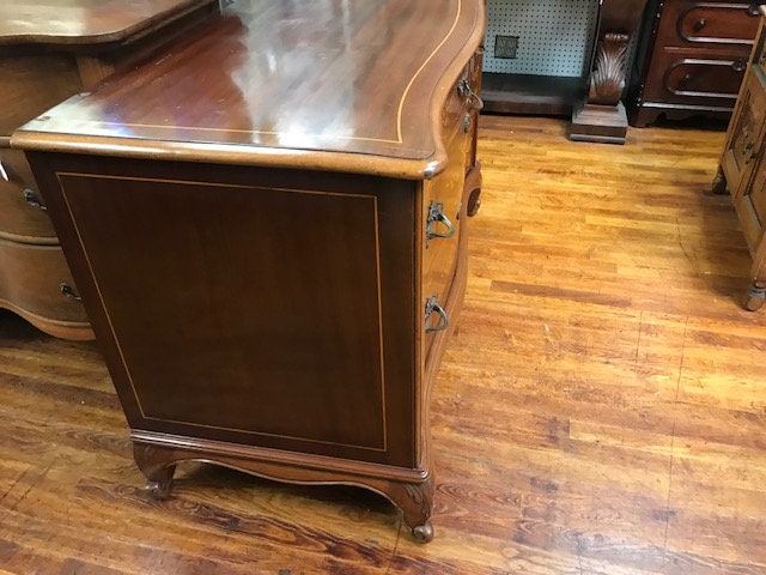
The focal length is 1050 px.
[request] Compared with the carved scroll foot at x=415, y=507, is the point at x=602, y=347 closer to the camera?
[reply] No
[request] Compared with the point at x=566, y=330, is the point at x=254, y=60 closer to the camera?
[reply] Yes
[request] What distance is the point at x=520, y=336 from the camera at?
[reply] 2.79 m
[request] How far is it from the carved scroll foot at x=415, y=507 over to the point at x=566, y=330?
[reply] 0.82 m
